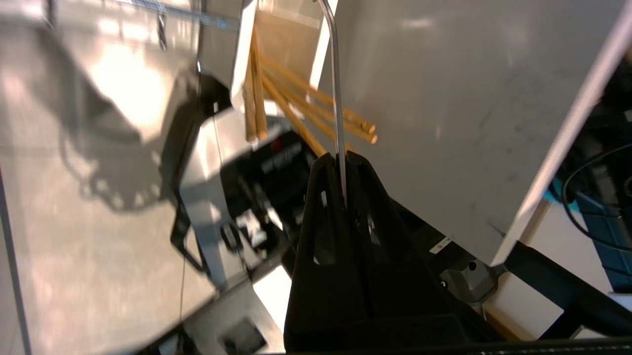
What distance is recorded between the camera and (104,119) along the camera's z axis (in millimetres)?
700

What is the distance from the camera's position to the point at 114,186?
763mm

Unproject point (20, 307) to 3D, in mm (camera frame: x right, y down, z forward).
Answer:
(-714, 306, 771)

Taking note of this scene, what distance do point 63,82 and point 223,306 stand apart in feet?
1.893

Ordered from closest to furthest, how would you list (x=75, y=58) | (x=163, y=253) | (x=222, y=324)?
1. (x=222, y=324)
2. (x=75, y=58)
3. (x=163, y=253)

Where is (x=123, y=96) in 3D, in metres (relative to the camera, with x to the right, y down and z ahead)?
(-0.422, -0.187, 0.700)

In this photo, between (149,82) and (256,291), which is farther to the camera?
(149,82)

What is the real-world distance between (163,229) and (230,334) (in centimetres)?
52.1

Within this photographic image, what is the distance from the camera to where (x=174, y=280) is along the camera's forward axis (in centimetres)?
93.3

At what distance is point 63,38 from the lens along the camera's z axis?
618 mm

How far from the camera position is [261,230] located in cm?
73.4

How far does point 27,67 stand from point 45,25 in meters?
0.088

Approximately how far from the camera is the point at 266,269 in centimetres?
44.2

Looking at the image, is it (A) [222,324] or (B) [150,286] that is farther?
(B) [150,286]

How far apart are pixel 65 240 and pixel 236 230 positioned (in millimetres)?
428

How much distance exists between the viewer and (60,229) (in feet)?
2.446

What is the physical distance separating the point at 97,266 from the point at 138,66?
0.517 meters

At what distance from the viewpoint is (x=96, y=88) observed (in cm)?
67.3

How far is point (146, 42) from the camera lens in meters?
0.679

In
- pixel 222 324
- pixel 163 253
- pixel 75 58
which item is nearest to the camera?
pixel 222 324

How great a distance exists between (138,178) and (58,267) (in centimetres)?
29.2

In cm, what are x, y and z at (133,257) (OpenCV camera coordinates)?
(-48.7, 20.4, 85.0)
